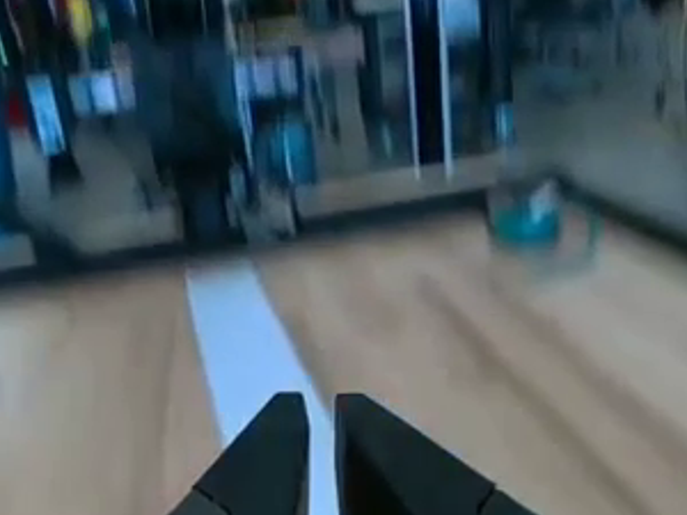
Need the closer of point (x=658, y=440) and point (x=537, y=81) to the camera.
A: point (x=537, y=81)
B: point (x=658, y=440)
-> B
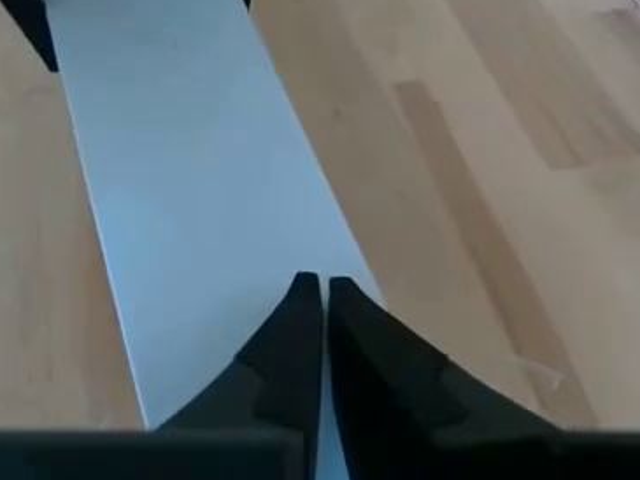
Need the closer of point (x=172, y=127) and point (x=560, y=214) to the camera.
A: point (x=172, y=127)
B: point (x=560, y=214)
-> A
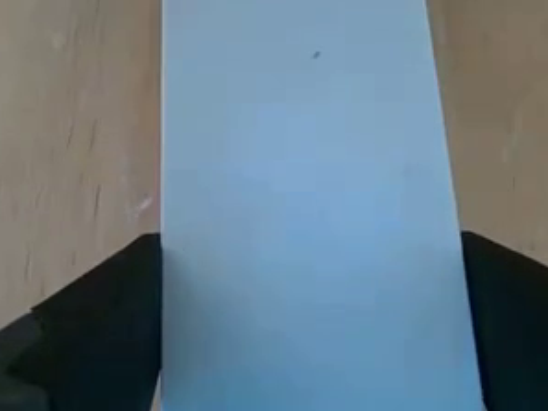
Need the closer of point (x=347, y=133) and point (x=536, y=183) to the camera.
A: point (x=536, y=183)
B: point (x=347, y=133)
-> B
